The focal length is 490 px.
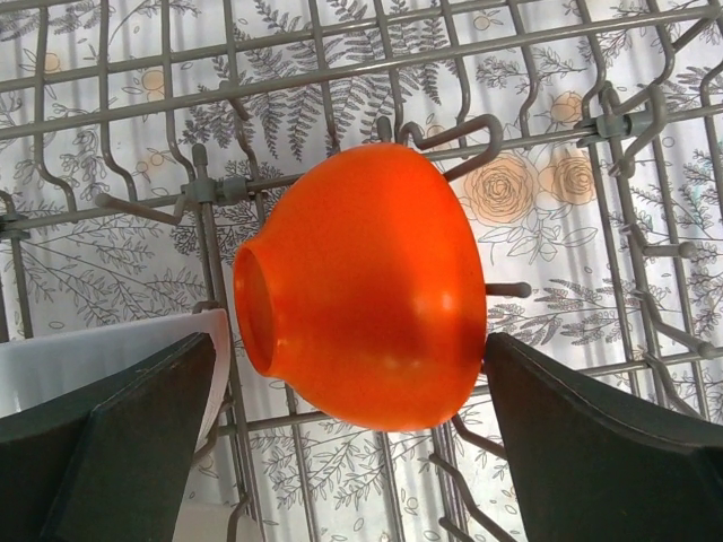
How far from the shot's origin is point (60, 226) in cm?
25.8

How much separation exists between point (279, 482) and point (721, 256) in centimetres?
26.4

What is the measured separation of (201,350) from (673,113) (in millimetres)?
228

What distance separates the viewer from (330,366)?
6.05 inches

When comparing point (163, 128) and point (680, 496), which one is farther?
point (163, 128)

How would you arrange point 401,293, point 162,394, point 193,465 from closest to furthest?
point 162,394 → point 401,293 → point 193,465

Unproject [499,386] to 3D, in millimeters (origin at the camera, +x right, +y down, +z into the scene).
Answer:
(38, 32, 135)

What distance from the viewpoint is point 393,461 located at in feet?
0.832

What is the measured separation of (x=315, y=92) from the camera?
0.261 m

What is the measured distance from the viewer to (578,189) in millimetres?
260

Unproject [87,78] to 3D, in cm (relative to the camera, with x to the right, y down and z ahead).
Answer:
(-14.8, -10.4, 26.1)

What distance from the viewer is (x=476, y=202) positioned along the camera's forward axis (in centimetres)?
25.9

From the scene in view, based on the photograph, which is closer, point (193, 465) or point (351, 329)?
point (351, 329)

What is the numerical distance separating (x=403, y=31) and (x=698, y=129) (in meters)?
0.169

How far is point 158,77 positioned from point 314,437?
21.0cm

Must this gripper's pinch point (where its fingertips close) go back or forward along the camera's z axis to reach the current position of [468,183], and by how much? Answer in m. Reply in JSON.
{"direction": "forward", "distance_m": 0.111}

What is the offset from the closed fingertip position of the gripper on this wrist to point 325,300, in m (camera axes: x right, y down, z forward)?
(-0.008, -0.011, 0.001)

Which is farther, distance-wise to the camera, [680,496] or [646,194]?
[646,194]

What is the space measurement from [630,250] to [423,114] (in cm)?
13.4

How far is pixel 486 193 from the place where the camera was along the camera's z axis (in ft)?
0.852

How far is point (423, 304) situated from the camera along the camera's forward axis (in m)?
0.139

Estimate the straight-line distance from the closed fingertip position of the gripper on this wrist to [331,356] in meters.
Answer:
0.010

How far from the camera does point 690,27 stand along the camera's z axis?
0.262 metres

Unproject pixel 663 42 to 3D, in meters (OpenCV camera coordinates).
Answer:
(0.133, -0.101, 0.213)

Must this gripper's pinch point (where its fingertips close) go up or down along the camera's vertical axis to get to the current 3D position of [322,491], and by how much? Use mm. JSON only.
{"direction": "down", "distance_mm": 95}

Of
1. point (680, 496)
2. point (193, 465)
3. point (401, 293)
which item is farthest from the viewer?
point (193, 465)

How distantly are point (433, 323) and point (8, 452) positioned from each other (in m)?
0.103
